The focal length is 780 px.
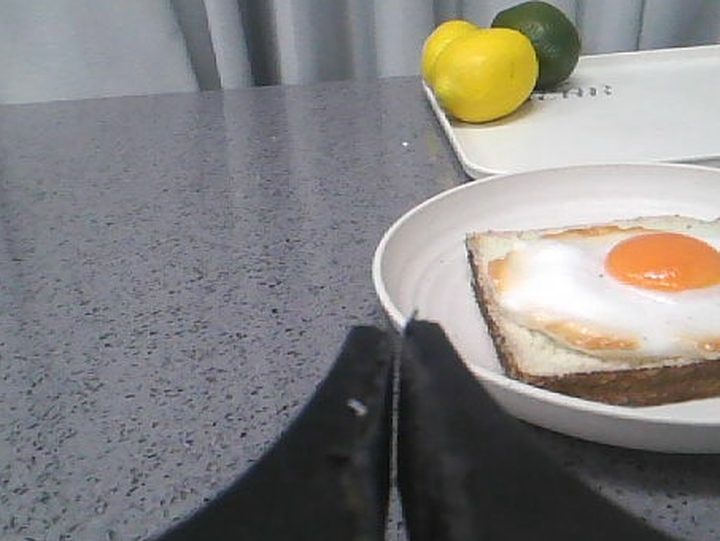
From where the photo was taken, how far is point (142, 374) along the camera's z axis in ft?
0.978

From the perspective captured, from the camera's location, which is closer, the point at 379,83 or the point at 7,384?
the point at 7,384

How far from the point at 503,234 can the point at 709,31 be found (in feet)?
1.787

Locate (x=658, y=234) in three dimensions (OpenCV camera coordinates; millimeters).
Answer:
(114, -14, 294)

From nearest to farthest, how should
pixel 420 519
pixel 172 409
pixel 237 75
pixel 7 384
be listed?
pixel 420 519 → pixel 172 409 → pixel 7 384 → pixel 237 75

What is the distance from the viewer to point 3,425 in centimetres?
27.9

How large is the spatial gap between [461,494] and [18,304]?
0.329m

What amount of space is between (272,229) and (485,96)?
0.629ft

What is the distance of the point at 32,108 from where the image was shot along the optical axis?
0.687 meters

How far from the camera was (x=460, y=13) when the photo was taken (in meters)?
0.719

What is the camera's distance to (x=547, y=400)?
0.716 feet

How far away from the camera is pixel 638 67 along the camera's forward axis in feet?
2.087

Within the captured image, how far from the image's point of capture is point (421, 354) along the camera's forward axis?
108mm

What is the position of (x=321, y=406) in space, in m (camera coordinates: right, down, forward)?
(-0.004, 0.016, 0.096)

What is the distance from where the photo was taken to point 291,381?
0.285m

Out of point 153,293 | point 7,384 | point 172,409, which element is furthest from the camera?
point 153,293

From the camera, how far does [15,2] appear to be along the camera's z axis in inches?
26.39

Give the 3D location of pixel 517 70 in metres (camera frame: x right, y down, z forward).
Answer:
(0.108, -0.136, 0.519)

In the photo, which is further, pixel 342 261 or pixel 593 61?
pixel 593 61

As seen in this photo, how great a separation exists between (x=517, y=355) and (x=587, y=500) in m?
0.182

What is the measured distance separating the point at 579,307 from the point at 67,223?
300mm

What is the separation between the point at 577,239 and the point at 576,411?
109mm

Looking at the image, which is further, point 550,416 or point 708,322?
point 708,322
